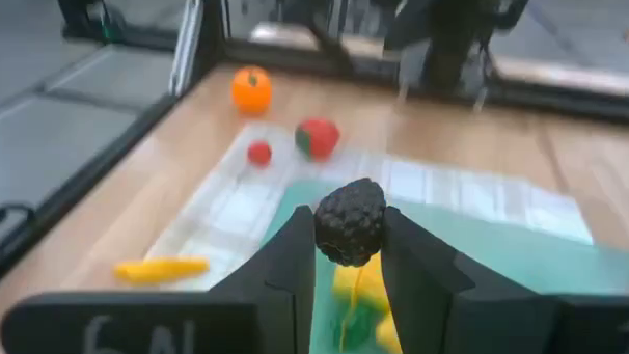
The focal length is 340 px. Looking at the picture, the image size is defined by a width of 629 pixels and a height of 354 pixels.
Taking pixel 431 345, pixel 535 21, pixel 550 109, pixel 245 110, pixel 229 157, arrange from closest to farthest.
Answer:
pixel 431 345 → pixel 229 157 → pixel 245 110 → pixel 550 109 → pixel 535 21

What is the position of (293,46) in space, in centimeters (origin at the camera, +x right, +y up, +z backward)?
(-3.6, 21.8, -55.5)

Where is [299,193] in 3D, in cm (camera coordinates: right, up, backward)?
(-1.1, -1.2, -24.5)

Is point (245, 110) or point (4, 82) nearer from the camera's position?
point (245, 110)

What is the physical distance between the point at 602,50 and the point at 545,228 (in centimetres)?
372.7

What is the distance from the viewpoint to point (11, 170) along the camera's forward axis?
4.815ft

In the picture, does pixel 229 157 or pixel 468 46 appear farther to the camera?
pixel 468 46

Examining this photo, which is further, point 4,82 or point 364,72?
point 4,82

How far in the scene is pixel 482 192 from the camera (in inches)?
13.75

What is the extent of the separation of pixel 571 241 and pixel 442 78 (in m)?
0.313

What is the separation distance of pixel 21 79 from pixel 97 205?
8.171 feet

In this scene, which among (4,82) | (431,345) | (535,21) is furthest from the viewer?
(535,21)

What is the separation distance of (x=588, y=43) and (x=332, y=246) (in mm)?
4122

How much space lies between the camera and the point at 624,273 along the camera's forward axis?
231 mm

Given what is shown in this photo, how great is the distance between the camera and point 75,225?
295 mm

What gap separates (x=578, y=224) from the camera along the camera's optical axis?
0.330 meters

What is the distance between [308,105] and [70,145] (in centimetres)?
166.0

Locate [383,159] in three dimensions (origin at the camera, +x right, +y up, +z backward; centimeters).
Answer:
(7.8, 2.0, -38.3)

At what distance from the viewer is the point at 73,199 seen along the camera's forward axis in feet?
1.034

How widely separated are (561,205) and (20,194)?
1.805 m

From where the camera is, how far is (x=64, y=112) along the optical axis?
181.8 cm

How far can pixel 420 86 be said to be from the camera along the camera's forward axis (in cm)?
48.7

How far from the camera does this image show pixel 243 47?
546mm
